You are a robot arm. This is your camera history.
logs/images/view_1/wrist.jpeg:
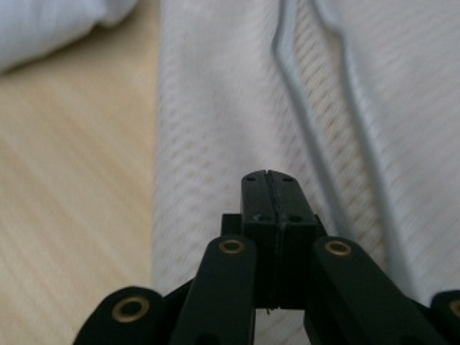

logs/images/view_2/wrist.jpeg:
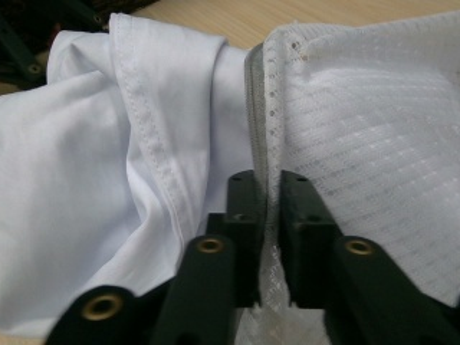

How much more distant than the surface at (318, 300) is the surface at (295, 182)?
about 2.2 centimeters
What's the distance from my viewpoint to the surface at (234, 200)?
about 8.6 centimeters
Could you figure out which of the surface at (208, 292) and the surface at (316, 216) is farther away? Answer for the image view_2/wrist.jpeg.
the surface at (316, 216)
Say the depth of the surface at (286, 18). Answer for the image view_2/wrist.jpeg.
about 29.9 centimeters
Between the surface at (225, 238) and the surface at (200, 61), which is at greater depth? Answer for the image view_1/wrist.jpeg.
the surface at (200, 61)
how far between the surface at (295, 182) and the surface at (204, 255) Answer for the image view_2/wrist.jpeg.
about 4.2 centimeters
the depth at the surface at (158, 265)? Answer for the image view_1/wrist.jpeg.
about 11.7 centimeters
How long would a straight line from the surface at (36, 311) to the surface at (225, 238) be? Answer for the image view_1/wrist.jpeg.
about 8.6 centimeters
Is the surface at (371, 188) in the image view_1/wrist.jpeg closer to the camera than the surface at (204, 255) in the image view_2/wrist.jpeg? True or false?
false
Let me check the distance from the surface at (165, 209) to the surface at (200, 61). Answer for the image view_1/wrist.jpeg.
about 7.6 centimeters
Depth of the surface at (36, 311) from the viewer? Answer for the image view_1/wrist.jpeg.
about 11.2 centimeters
